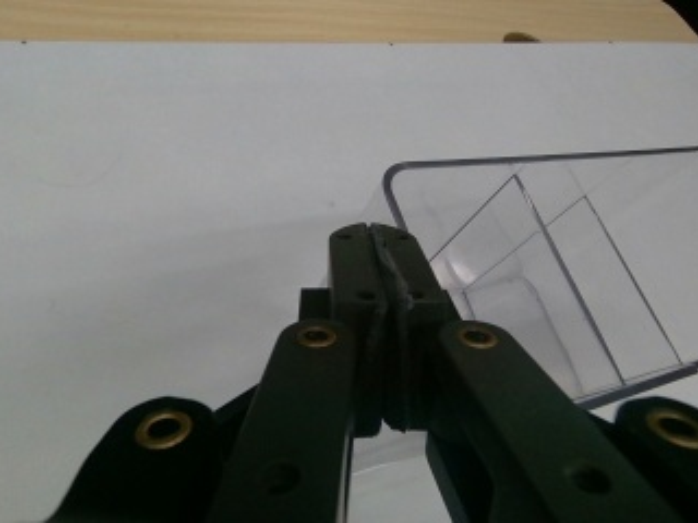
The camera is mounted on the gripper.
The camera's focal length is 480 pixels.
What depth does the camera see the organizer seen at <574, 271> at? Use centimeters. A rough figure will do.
25
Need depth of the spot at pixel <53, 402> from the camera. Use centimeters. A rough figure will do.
15
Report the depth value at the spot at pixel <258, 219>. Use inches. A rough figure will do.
8
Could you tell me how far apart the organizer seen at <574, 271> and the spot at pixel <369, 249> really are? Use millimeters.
184
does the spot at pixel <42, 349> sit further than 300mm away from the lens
no
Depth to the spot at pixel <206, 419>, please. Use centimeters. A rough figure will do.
6
